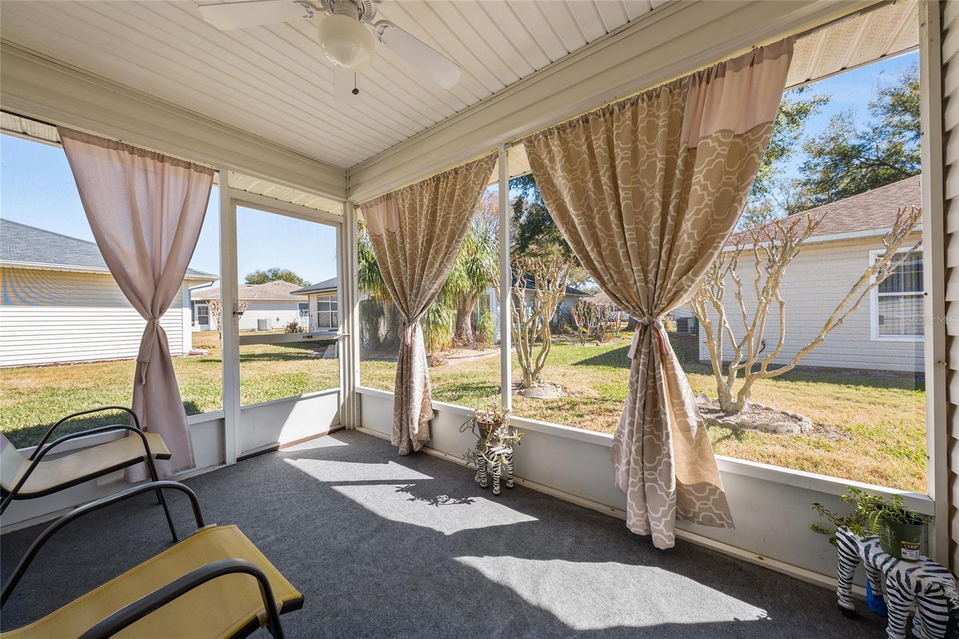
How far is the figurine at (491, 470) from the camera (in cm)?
203.5
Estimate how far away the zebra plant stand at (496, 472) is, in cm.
203.5
